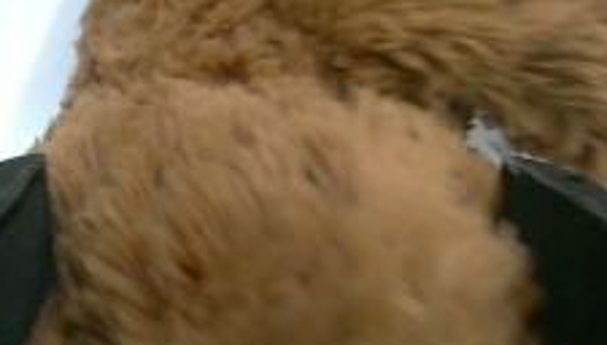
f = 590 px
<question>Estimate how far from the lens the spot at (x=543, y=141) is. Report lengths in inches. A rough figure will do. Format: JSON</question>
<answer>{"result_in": 5}</answer>
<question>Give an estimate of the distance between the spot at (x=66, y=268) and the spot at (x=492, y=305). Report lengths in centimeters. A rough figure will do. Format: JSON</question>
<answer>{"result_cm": 6}</answer>
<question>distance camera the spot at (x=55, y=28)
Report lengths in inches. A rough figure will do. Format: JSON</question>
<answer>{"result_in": 10}</answer>
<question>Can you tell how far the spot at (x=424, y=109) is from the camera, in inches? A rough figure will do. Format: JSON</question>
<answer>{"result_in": 5}</answer>
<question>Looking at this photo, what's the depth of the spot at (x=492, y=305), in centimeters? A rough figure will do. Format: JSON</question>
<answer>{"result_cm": 9}</answer>
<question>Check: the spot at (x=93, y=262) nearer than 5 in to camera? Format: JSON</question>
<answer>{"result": true}</answer>
